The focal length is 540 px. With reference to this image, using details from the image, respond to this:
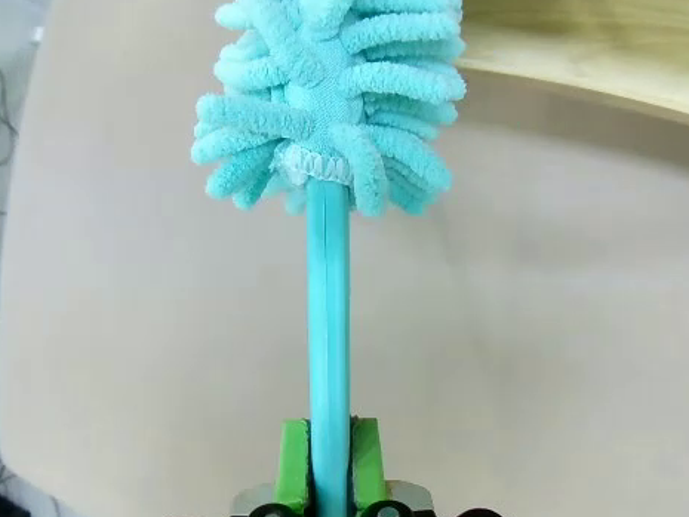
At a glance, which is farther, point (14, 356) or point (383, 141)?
point (14, 356)

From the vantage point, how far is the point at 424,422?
14.66 inches

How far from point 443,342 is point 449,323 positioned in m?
0.014

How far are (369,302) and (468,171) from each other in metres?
0.116

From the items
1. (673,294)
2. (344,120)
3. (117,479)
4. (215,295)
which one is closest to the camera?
(344,120)

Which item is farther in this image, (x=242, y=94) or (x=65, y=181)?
(x=65, y=181)

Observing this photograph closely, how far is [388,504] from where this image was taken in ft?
0.350

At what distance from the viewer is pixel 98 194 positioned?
0.450 meters

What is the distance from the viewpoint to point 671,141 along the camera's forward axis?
32.4 cm

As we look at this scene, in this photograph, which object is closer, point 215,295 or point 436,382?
point 436,382

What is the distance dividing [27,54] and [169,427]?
1826mm

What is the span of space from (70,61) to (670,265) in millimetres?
551

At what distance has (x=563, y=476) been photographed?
344 millimetres

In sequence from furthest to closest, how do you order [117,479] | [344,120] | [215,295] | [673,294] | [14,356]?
[14,356] > [117,479] > [215,295] > [673,294] > [344,120]

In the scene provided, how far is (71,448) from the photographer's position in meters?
0.463

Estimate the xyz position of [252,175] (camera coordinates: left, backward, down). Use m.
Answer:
(0.022, -0.127, -0.020)

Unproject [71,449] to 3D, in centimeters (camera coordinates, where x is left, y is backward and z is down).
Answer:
(27.0, -46.4, 18.8)

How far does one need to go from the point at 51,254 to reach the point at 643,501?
556 mm

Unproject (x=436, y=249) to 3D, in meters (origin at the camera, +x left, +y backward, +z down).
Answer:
(-0.064, -0.371, -0.007)

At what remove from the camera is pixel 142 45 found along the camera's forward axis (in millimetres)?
438

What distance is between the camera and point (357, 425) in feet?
0.443

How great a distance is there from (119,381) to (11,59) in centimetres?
184.1

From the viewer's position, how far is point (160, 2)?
1.424 ft
